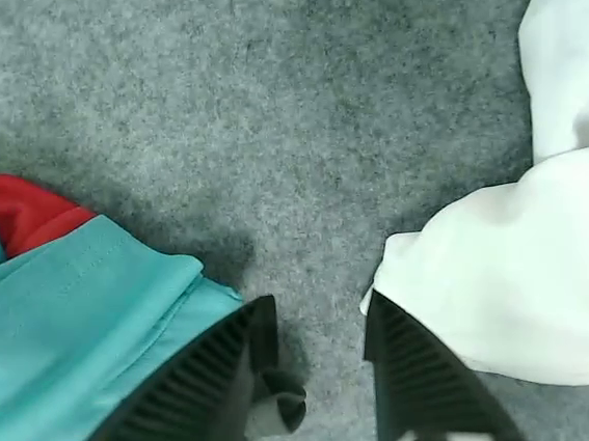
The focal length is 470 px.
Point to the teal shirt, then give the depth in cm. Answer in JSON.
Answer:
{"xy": [67, 333], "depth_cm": 18.0}

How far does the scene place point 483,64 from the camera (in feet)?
0.683

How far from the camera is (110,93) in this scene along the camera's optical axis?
222 millimetres

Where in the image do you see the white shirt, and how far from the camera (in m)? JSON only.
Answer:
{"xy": [536, 281], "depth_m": 0.207}

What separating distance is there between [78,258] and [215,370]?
0.396 ft

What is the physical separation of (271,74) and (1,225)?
0.433 feet

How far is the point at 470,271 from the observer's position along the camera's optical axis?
0.214 m

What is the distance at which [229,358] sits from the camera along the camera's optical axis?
10.5 centimetres

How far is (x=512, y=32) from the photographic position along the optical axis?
0.205 meters

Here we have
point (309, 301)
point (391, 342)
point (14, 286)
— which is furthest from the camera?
point (309, 301)

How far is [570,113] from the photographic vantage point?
0.209 m

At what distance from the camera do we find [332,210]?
0.742 ft

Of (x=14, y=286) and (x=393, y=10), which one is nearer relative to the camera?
(x=14, y=286)

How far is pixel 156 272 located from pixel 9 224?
2.52 inches

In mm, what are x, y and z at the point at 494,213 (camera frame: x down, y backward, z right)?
(-3, -208, 90)

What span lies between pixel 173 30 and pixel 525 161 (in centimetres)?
17.0

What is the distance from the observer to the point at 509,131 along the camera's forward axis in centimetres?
21.3

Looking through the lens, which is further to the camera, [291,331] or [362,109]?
[291,331]

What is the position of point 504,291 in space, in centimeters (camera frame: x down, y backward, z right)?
(3.2, -21.1, 9.6)
